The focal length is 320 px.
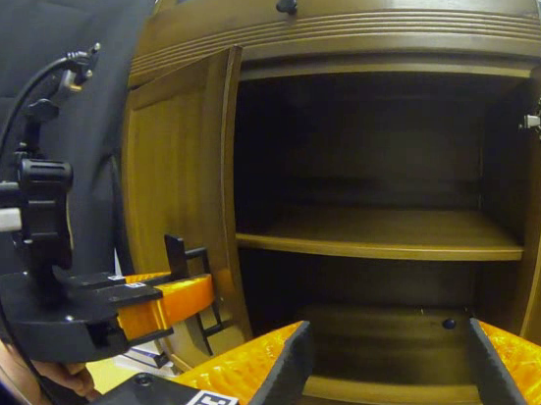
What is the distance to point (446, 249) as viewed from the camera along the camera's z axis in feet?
0.948

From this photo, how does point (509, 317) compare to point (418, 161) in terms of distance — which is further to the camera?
point (418, 161)

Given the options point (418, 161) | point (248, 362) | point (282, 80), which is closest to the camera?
point (248, 362)

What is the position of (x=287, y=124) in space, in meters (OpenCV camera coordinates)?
(0.029, -0.191, 0.666)

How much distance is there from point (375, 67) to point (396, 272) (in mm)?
523

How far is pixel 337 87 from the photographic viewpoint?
0.390 metres

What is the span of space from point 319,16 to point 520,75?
0.226 metres

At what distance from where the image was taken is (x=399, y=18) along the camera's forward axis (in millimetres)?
248

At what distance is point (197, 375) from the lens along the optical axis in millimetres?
95

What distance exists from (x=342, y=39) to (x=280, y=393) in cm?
32.7

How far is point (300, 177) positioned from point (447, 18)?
48.5 centimetres

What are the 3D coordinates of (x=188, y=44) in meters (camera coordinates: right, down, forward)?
(-0.129, -0.223, 0.359)

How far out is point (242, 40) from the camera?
0.325m

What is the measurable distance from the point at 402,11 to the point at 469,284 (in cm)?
63.0

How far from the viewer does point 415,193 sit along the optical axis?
57.5 centimetres

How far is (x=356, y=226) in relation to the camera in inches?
16.87

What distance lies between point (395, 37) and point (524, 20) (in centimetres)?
14.4

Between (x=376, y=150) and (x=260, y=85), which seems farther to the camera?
(x=376, y=150)

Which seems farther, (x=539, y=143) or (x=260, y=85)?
(x=260, y=85)

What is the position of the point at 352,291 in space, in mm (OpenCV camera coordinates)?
(181, 238, 690)

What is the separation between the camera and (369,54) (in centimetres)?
27.4

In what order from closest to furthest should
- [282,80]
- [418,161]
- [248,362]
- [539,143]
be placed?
[248,362]
[539,143]
[282,80]
[418,161]

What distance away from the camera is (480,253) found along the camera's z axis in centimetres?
26.9
